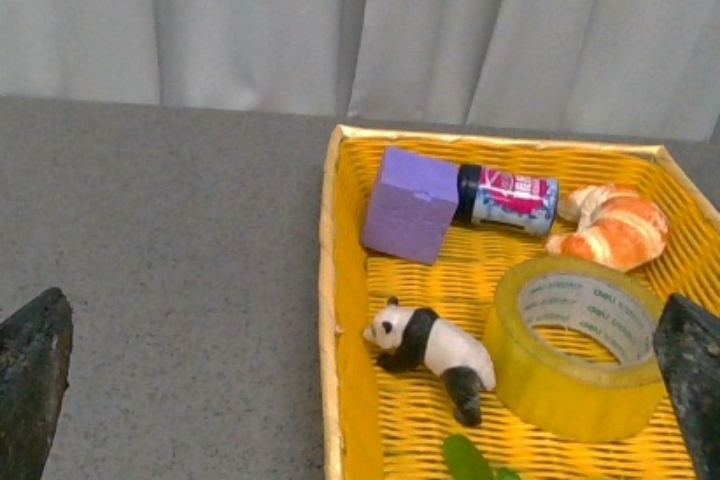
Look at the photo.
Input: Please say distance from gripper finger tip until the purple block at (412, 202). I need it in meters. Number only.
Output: 0.414
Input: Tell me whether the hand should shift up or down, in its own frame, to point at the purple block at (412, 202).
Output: down
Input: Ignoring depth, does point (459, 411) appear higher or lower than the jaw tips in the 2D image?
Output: lower
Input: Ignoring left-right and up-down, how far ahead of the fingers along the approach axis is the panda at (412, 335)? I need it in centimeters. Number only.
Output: 24.4
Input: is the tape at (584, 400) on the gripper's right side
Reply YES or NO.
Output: YES
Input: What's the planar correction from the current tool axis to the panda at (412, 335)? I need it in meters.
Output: right 0.063, down 0.224
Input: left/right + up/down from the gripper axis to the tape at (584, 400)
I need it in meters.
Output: right 0.155, down 0.235
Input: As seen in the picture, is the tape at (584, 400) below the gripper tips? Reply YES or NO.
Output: YES
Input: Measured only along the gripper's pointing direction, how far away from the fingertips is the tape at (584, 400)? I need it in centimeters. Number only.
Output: 20.2
